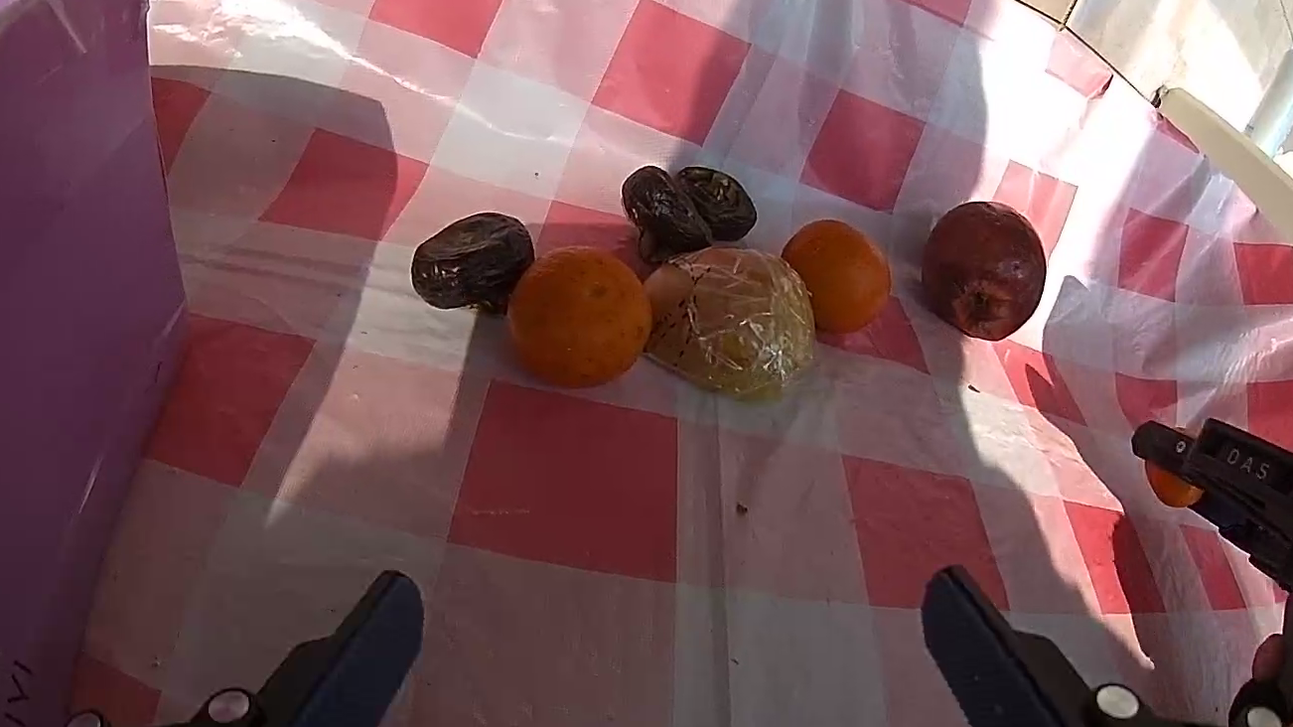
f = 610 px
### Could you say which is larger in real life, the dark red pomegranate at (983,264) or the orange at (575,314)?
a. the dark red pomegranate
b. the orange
a

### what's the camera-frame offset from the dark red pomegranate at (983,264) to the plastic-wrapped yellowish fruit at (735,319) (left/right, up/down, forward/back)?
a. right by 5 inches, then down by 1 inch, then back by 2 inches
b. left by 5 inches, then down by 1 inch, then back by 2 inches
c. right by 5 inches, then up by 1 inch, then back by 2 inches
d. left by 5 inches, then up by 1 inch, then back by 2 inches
b

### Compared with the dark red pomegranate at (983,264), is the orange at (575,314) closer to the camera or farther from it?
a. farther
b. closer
b

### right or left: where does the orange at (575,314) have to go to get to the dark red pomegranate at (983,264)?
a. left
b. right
b

